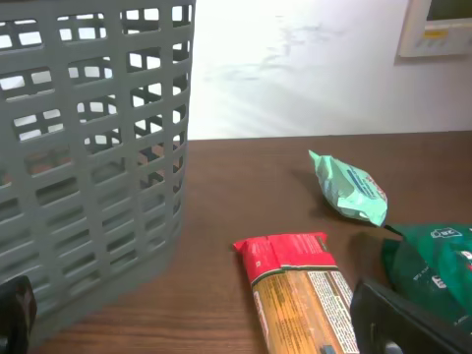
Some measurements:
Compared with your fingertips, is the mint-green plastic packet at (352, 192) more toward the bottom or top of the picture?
top
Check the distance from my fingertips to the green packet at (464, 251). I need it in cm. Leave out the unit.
24.8
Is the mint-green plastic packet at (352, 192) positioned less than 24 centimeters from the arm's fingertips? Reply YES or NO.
NO
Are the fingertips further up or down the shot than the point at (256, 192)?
down
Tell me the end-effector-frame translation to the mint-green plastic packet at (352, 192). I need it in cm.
18.0 to the right, 9.7 down and 25.2 forward
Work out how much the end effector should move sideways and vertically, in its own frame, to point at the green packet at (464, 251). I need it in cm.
20.2 to the right and 7.8 down
